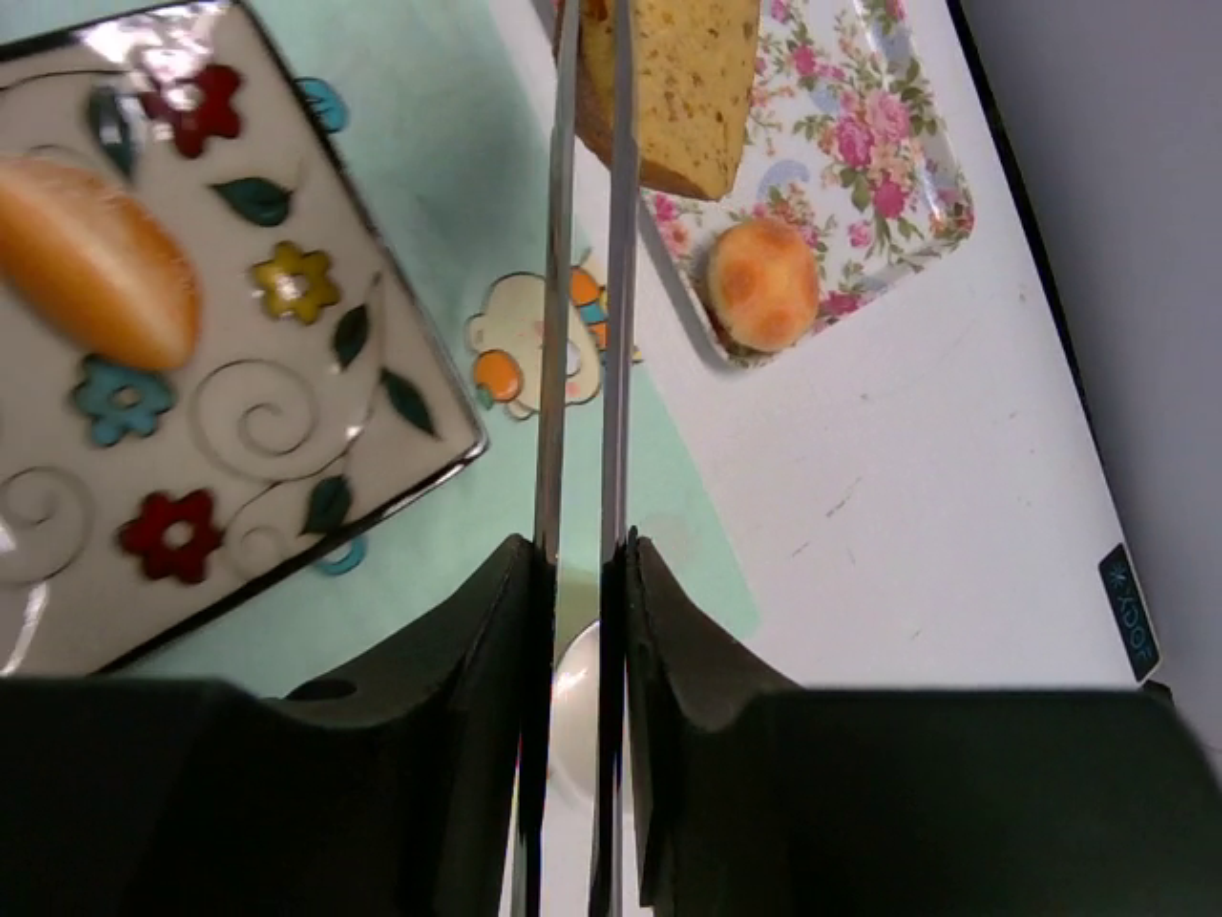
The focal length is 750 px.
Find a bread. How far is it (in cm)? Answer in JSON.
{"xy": [86, 256], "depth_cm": 24.1}
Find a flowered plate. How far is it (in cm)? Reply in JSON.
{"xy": [163, 495], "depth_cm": 29.5}
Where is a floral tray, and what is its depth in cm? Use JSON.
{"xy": [846, 161], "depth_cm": 43.9}
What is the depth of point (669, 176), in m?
0.215
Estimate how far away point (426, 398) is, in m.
0.331
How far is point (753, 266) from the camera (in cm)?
37.5
